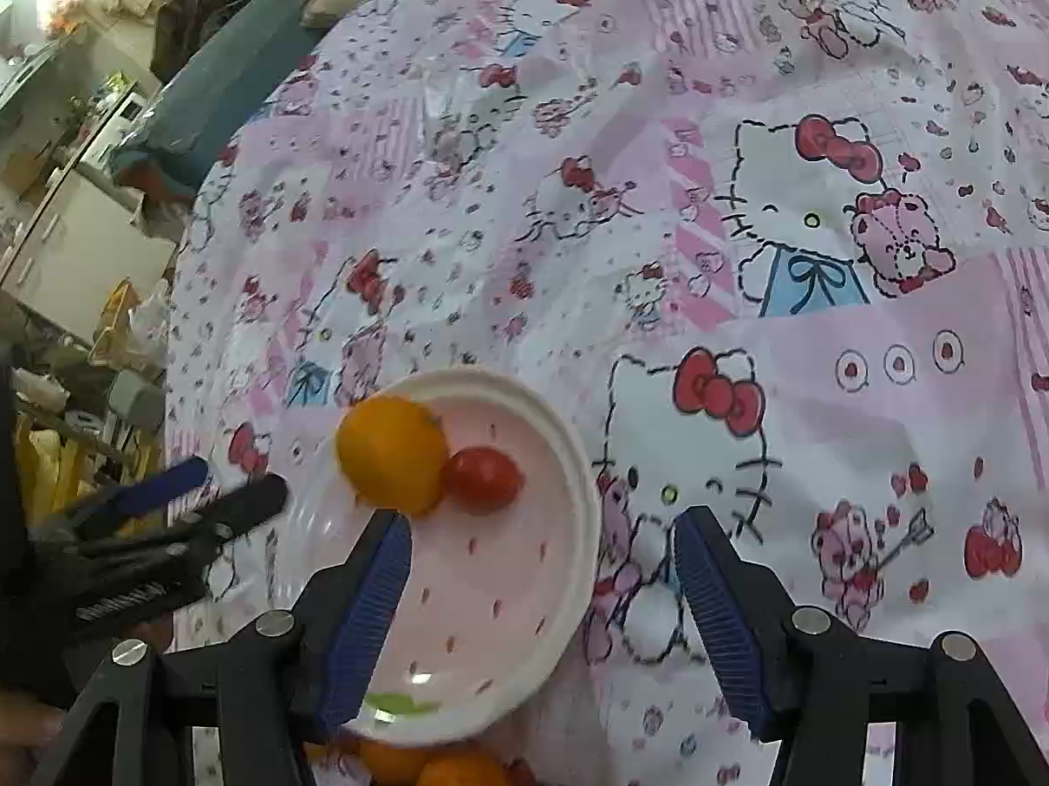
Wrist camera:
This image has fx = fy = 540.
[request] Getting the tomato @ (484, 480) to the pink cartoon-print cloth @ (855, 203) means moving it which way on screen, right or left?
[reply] right
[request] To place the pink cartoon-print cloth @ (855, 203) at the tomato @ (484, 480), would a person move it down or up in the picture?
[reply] down
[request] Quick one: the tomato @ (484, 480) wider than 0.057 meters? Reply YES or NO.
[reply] NO
